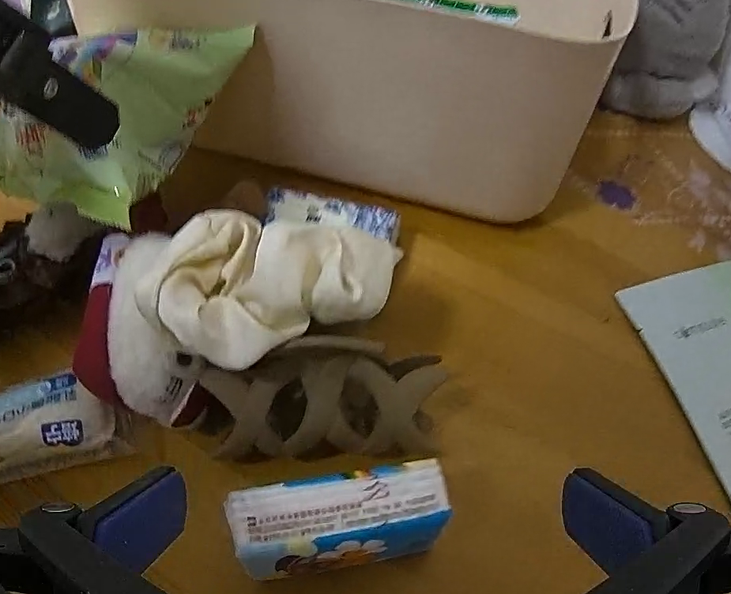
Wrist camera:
what is distance of the spot at (121, 146) to the camera
Measure in centimeters. Roughly is fine. Leave out the unit.
20

The spot at (2, 88) — depth? Measure in centimeters. Roughly is fine. Leave out the unit.
13

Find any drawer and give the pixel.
Not visible.

Locate a small blue-and-white box and estimate the distance from the camera (centimeters).
(339, 520), 16 cm

Roughly how far is the spot at (437, 328) from the wooden table located at (506, 335) in the actual scene? Measure in centimeters. Roughly is fine. Leave out the unit.
3

40 cm — is the cream scrunchie located at (245, 279) closer than that to the camera? Return a boolean.
True

